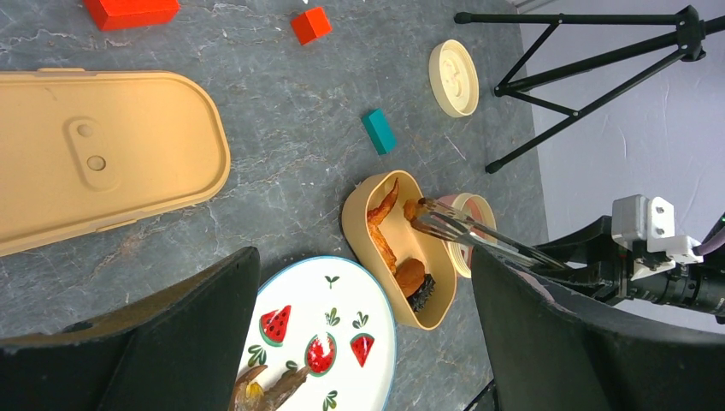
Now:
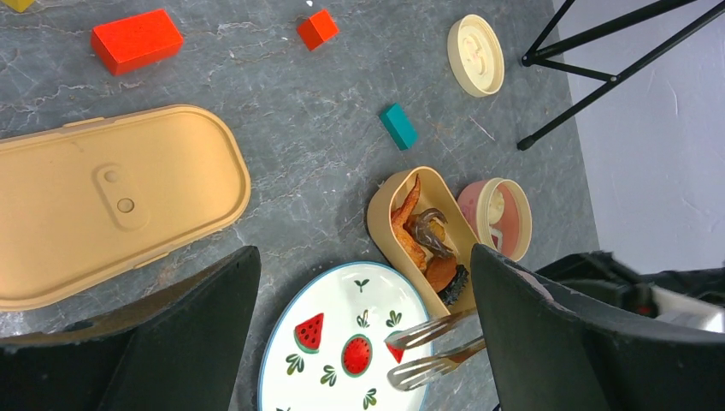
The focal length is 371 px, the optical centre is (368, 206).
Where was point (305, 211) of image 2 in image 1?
[282, 199]
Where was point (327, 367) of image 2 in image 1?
[289, 363]
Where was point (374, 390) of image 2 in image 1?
[334, 392]
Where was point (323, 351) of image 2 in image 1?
[287, 345]
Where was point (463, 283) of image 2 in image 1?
[430, 292]
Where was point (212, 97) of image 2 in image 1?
[200, 71]
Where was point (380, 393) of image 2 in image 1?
[340, 396]
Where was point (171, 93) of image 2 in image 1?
[158, 60]
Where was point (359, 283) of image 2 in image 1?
[329, 279]
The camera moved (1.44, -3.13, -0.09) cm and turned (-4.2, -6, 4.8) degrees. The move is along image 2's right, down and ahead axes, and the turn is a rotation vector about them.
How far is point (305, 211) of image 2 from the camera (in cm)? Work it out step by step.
In image 1: (282, 199)
Lens distortion: small
With the camera's turn undone = (282, 199) rotated by (4.2, 6, -4.8) degrees = (320, 178)
Disparity in y = 178 - 211 = -33 px
Pixels from centre = 178 - 206 = -28 px
Depth = (focal length × move down - pixels from centre × move ahead) / disparity = (371 × (-3.13) - (-28) × (-0.09)) / (-33) = (-1161.23 - 2.52) / (-33) = -1163.75 / (-33) = 35.3 cm
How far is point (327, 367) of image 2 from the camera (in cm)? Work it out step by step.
In image 1: (289, 363)
Lens distortion: small
With the camera's turn undone = (289, 363) rotated by (4.2, 6, -4.8) degrees = (342, 334)
Disparity in y = 334 - 367 = -33 px
Pixels from centre = 334 - 206 = 128 px
Depth = (focal length × move down - pixels from centre × move ahead) / disparity = (371 × (-3.13) - 128 × (-0.09)) / (-33) = (-1161.23 - (-11.52)) / (-33) = -1149.71 / (-33) = 34.8 cm
